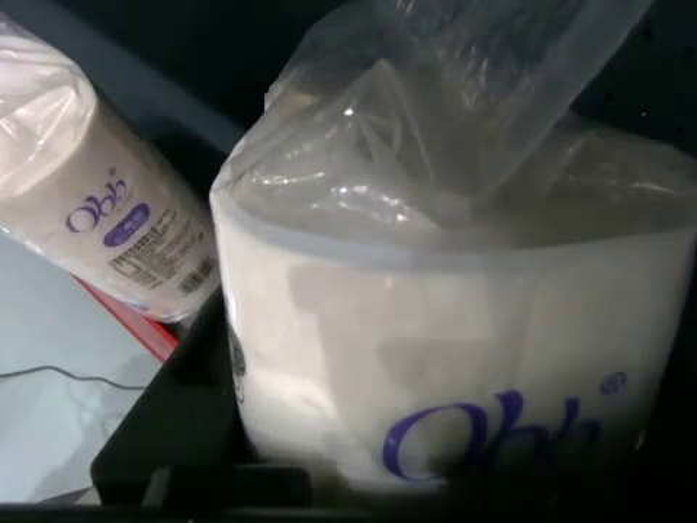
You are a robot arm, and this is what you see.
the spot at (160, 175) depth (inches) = 9.1
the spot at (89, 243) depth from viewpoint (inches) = 8.4
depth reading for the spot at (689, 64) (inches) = 10.4
